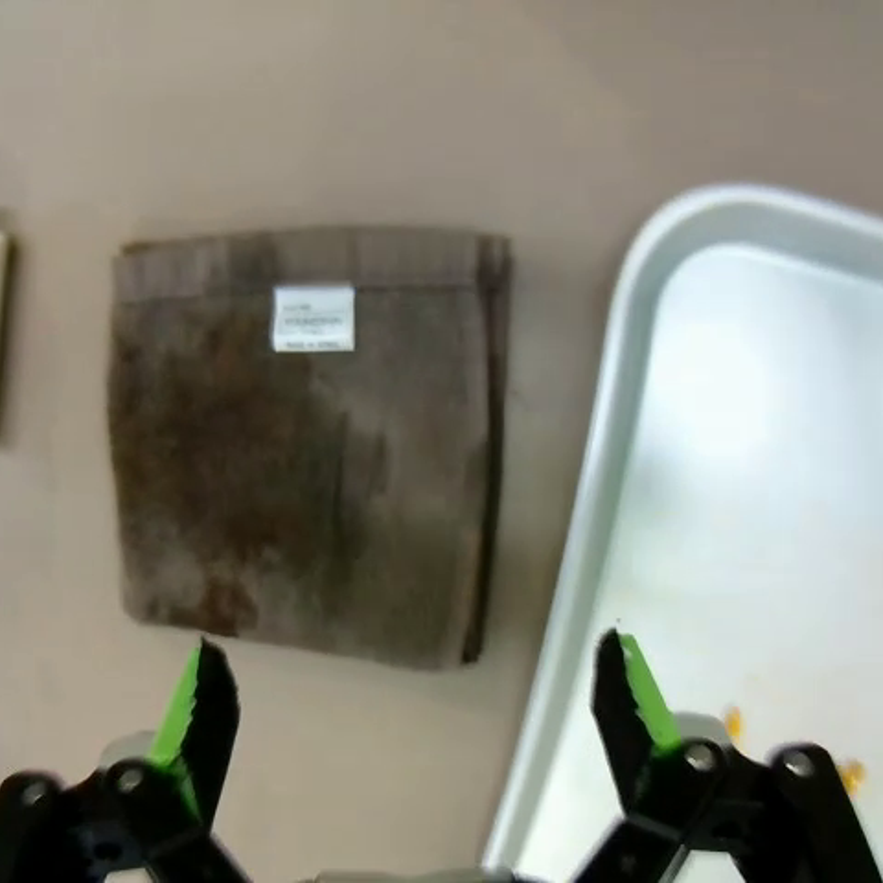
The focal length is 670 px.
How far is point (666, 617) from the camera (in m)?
0.23
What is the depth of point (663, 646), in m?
0.23
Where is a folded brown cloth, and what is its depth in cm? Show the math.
Position in the image: (304, 442)
Endpoints: (295, 646), (313, 227)
Apparent size = √((313 − 295)² + (646 − 227)²) = 419 px
Actual size ≈ 16.3 cm
Depth = focal length × actual size / apparent size = 670 × 16.3 / 419 = 26.1 cm
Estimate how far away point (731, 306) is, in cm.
21.1
